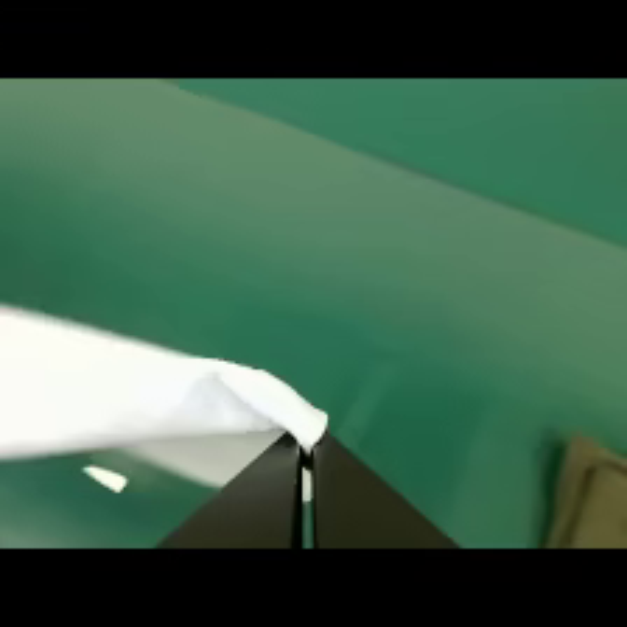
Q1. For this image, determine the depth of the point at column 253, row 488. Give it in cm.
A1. Approximately 12.8 centimetres.

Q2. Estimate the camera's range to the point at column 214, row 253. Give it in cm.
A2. Approximately 61.1 centimetres.

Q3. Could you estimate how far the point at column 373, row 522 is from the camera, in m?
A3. Approximately 0.114 metres.

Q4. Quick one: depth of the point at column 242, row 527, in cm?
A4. Approximately 11.0 centimetres.

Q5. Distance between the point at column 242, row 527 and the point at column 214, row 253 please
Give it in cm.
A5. Approximately 51.8 centimetres.

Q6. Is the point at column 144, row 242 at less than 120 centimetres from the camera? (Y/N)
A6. Y.

